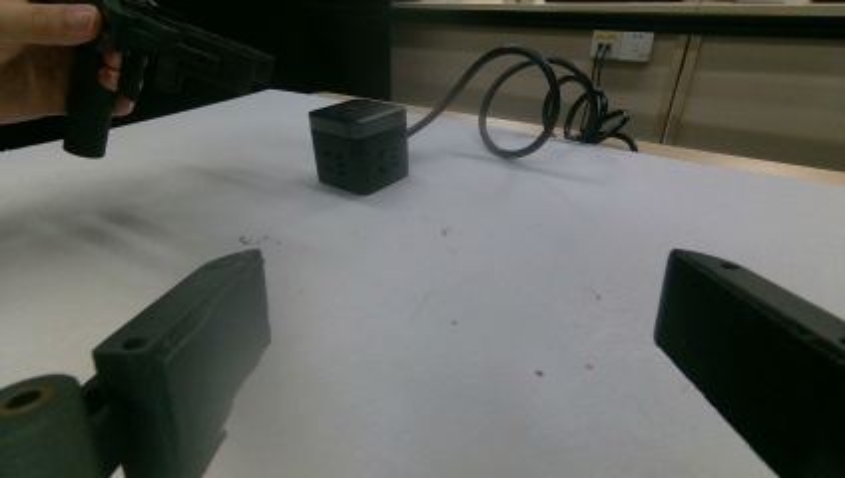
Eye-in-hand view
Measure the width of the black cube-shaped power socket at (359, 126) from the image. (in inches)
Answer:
Around 2.8 inches.
